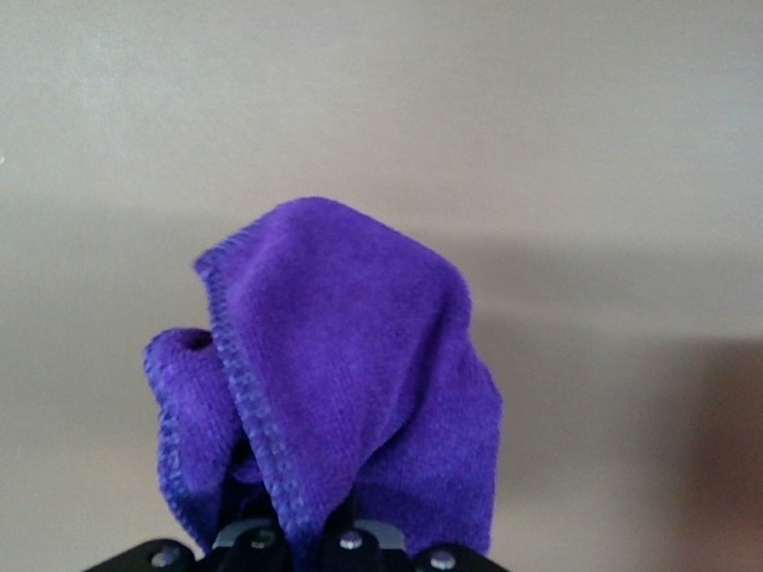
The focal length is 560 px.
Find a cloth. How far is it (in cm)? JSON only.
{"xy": [335, 384], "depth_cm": 14.1}
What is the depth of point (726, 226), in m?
0.273
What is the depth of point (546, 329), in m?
0.291
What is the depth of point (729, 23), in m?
0.253
